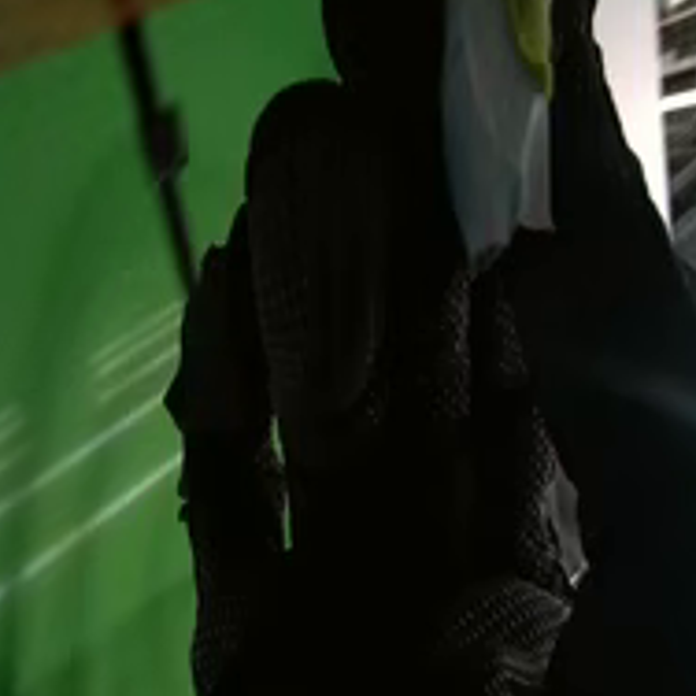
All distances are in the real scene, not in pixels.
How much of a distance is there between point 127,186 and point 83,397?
33.6 cm

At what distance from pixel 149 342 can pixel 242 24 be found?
21.77 inches

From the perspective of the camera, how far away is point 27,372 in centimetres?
110.4

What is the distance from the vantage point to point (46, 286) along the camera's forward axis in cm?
110.4

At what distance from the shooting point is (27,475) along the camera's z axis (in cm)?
111.5

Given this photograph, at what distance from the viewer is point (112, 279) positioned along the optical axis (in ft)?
3.77

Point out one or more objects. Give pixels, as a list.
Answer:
- pale flower (494,127)

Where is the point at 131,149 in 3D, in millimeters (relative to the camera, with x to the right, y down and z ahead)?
(-581, -301, 1145)

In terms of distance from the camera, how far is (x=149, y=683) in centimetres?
125.8

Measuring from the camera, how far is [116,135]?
1.13 m

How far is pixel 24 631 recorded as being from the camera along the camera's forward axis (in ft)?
3.69

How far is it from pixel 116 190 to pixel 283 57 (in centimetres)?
49.2

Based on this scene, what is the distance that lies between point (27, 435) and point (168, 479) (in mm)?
339

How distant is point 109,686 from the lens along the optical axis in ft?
3.98

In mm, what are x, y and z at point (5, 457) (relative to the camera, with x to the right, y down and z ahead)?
(-860, 154, 1098)
